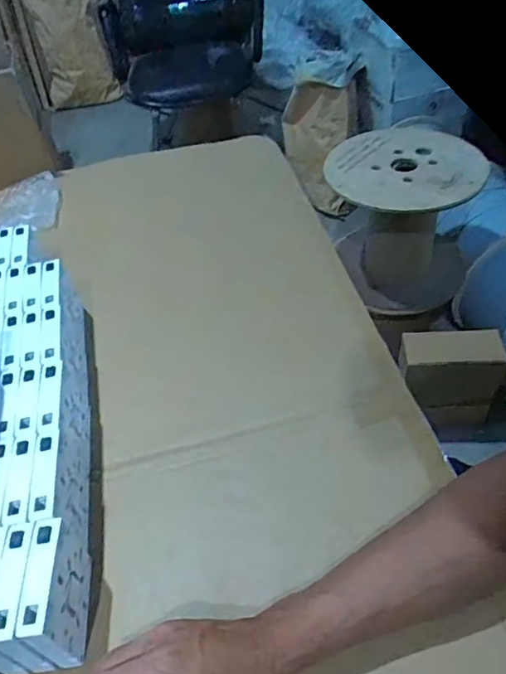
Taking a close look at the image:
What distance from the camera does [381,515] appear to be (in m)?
0.501

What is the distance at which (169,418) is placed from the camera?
60.0 centimetres

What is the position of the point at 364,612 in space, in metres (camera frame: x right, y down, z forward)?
(0.080, 0.199, 0.390)

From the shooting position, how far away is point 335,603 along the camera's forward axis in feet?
1.295

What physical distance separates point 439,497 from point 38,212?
28.56 inches

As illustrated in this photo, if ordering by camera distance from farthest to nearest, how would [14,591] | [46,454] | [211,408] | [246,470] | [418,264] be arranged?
[418,264]
[211,408]
[246,470]
[46,454]
[14,591]

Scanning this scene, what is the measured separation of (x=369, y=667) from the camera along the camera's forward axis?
1.346 feet

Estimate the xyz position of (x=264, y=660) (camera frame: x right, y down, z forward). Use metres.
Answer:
(0.008, 0.227, 0.380)

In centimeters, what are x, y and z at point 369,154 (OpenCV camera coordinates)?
(26.4, -41.3, 122.0)

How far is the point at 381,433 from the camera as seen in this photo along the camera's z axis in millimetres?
546

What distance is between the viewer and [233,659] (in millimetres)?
378

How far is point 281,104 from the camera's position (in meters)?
2.612

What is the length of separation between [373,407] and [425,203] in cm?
66.6

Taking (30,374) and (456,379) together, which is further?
(456,379)

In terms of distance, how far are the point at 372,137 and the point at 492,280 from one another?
0.465m

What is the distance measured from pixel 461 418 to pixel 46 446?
985mm

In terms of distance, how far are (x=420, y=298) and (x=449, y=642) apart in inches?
39.52

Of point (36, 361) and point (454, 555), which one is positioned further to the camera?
point (36, 361)

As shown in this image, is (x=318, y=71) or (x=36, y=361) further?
(x=318, y=71)

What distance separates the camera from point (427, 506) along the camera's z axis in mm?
430

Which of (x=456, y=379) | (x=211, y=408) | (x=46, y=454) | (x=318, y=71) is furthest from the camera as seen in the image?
(x=318, y=71)

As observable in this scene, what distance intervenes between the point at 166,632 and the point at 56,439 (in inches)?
7.63

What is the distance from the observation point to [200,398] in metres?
0.630
